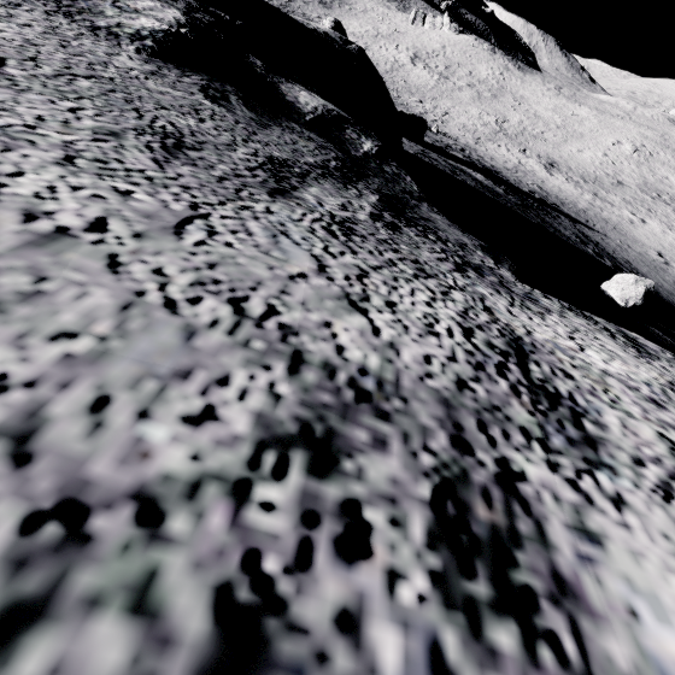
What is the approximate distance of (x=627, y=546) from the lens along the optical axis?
559 millimetres

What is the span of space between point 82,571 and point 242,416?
219 millimetres

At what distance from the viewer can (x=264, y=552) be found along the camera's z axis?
38cm

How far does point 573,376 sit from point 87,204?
1168 mm

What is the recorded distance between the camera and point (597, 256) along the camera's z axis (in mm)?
14047

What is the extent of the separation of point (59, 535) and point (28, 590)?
0.14 ft

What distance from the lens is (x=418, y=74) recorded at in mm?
51452

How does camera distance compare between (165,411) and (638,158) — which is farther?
(638,158)

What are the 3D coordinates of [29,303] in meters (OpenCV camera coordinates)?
(-0.42, -0.05, 0.54)

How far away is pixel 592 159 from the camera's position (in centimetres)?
4080

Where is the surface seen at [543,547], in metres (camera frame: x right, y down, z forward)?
(0.28, 0.29, 0.51)

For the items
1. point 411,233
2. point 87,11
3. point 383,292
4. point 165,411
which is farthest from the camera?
point 87,11

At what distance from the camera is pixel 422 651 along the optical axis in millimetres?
365

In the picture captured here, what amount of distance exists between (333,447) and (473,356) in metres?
0.48

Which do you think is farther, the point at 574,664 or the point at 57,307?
the point at 57,307

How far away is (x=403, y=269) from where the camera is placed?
1.16m

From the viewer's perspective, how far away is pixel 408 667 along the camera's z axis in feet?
1.15

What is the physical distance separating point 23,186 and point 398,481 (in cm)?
89

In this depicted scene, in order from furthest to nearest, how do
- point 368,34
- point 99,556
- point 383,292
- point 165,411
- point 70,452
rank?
point 368,34
point 383,292
point 165,411
point 70,452
point 99,556

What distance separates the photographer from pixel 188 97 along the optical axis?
181cm

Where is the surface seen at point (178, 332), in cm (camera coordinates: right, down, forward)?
(-24, -1, 59)

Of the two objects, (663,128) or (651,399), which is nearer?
(651,399)

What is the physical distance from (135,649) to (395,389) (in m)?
0.47
